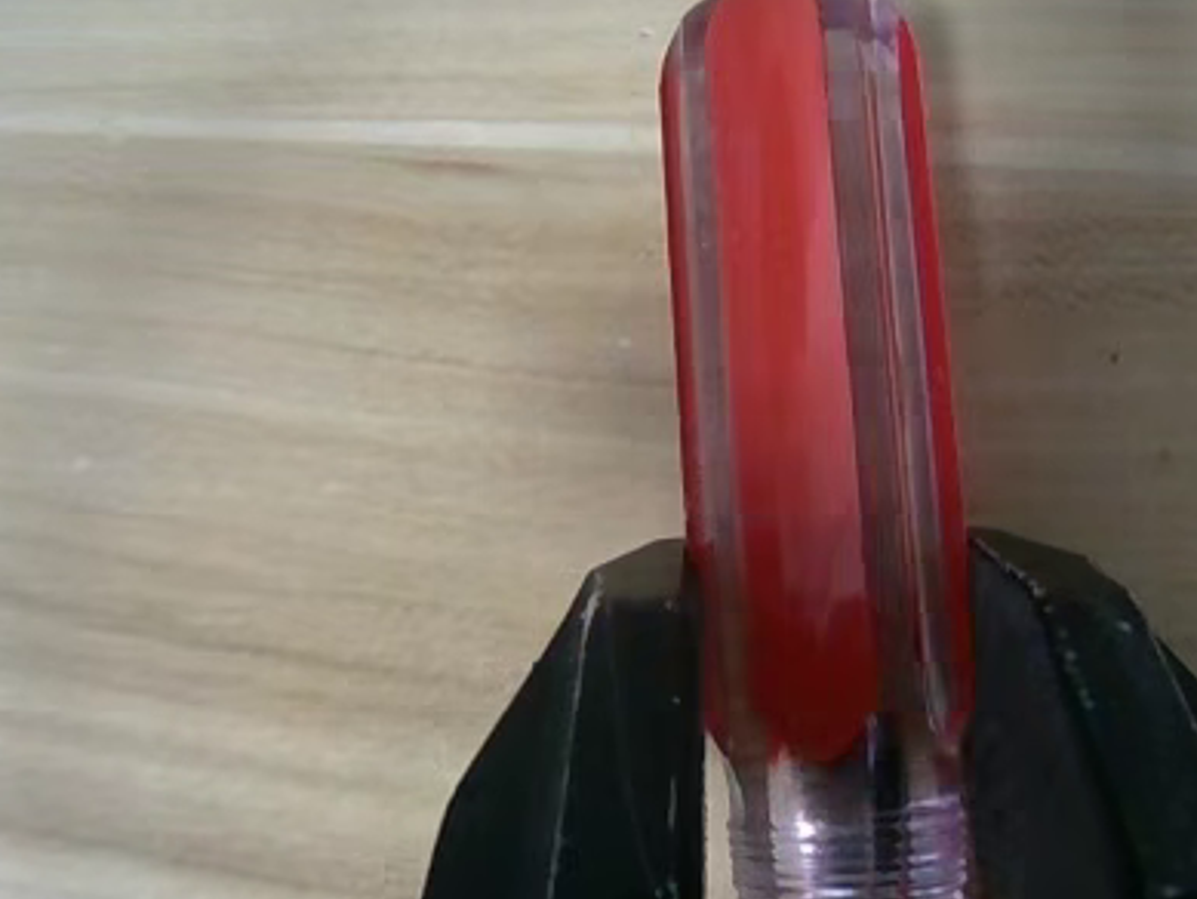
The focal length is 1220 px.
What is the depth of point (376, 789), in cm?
12.7
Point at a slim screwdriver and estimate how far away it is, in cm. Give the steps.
Pixel: (823, 432)
Edges: (687, 525), (961, 508)
Apparent size = √((961 - 687)² + (525 - 508)²) = 275 px
Real size ≈ 2.2 cm
Depth = focal length · real size / apparent size = 1220 · 2.2 / 275 = 9.8 cm
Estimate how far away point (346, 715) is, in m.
0.13
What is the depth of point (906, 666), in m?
0.09
